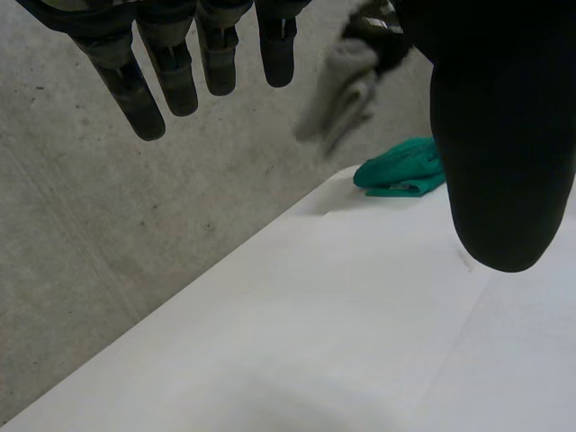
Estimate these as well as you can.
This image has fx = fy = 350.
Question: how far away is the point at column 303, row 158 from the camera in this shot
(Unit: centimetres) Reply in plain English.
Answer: In this image, the depth of the point at column 303, row 158 is roughly 92.5 centimetres.

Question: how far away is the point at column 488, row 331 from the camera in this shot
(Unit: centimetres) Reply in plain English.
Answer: In this image, the depth of the point at column 488, row 331 is roughly 29.0 centimetres.

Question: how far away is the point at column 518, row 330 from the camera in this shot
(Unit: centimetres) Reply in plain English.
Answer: In this image, the depth of the point at column 518, row 330 is roughly 27.9 centimetres.

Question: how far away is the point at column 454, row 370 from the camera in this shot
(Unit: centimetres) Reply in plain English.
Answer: In this image, the depth of the point at column 454, row 370 is roughly 27.1 centimetres.

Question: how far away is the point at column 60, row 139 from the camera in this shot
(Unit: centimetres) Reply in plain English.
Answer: In this image, the depth of the point at column 60, row 139 is roughly 58.8 centimetres.

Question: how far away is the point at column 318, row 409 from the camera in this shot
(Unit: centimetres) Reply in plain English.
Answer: In this image, the depth of the point at column 318, row 409 is roughly 29.2 centimetres.

